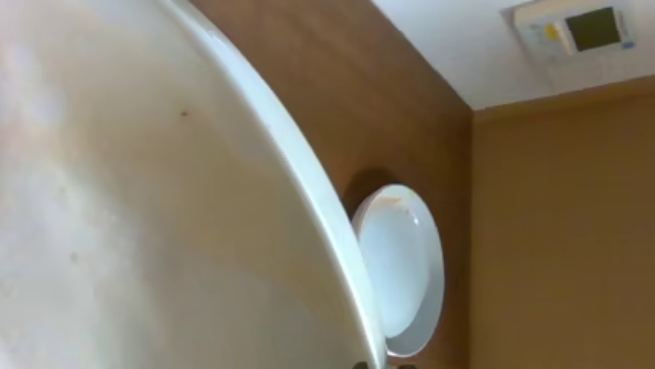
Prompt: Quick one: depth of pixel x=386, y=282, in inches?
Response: 21.5 in

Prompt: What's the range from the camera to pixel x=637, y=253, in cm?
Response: 62.2 cm

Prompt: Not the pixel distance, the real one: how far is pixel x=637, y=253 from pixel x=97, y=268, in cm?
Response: 69.2 cm

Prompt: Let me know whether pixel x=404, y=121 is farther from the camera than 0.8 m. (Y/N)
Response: N

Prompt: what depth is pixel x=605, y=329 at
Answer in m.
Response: 0.619 m

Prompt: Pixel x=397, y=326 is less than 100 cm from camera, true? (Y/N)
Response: Y

